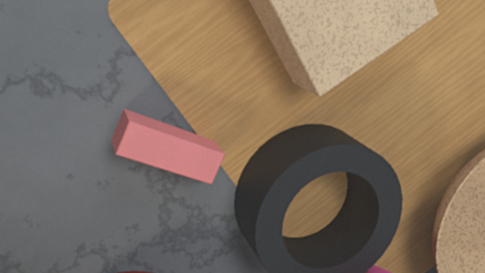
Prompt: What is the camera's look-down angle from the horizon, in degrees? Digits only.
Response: 64

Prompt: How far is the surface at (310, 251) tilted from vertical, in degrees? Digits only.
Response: 0

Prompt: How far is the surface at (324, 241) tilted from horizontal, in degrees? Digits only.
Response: 90

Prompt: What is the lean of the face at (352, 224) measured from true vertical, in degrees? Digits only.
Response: 0

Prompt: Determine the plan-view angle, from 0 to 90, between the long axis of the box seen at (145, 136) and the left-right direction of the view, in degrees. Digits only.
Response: 25

